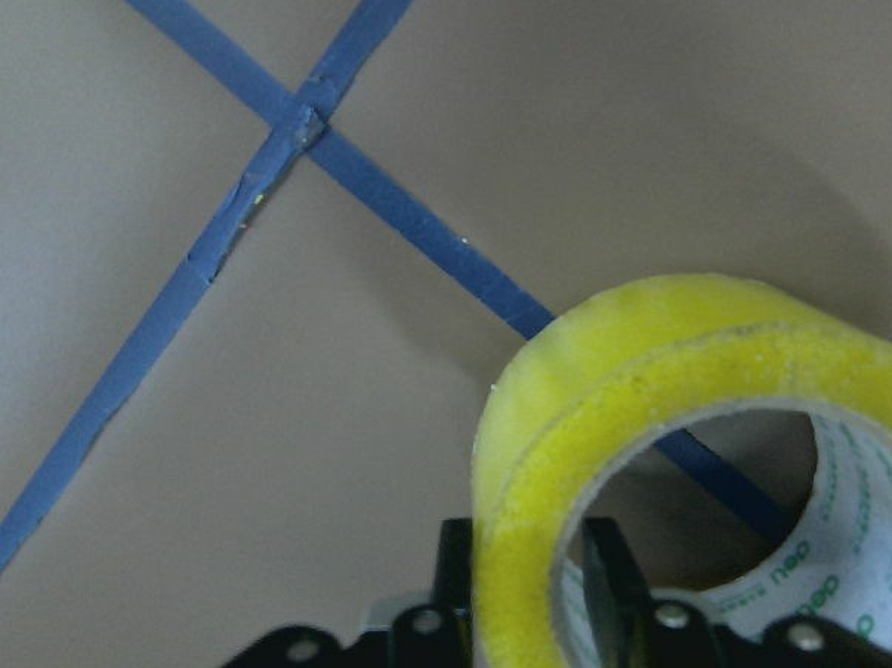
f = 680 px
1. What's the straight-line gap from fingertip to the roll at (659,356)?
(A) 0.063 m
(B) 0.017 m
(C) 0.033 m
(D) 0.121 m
A
